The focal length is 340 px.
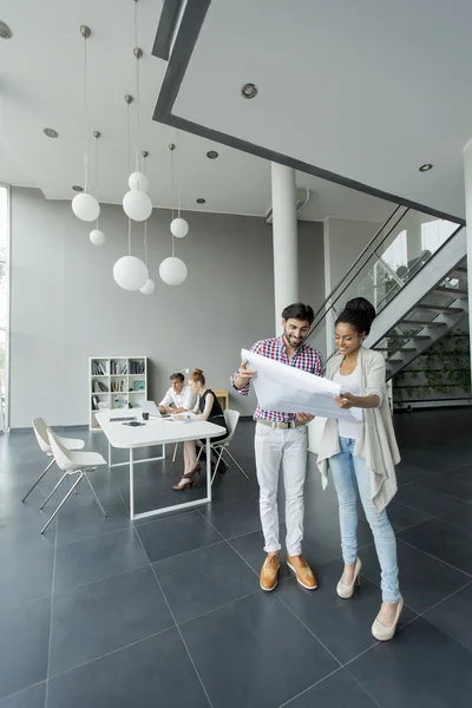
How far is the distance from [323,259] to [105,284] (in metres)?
5.61

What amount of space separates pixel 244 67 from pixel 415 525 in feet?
11.6

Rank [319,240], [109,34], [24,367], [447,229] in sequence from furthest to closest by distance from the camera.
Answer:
[319,240]
[24,367]
[447,229]
[109,34]

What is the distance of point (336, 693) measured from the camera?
1427mm

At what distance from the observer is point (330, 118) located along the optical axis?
222 centimetres

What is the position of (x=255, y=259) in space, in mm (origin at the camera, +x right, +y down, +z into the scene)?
(503, -2454, 8680)

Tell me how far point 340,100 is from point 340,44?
0.39 meters

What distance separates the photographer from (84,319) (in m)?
7.62

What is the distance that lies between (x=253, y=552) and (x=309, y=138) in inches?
120

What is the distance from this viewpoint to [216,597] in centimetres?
203

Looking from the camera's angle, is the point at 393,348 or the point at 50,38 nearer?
the point at 50,38

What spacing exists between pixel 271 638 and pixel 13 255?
8223 millimetres

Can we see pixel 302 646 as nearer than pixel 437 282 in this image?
Yes

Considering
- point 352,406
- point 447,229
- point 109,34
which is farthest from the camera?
point 447,229

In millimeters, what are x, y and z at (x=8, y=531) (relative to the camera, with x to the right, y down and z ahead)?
(-1962, 1534, 2902)

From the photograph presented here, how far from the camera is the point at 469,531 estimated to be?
2.76 metres

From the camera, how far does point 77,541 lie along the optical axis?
272 centimetres

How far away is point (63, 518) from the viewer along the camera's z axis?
311cm

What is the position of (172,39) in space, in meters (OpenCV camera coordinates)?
(-0.31, -1.57, 1.67)

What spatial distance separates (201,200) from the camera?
25.3 ft

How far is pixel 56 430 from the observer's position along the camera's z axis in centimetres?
734

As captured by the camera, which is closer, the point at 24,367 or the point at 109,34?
the point at 109,34

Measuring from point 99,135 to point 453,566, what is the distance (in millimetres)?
6786
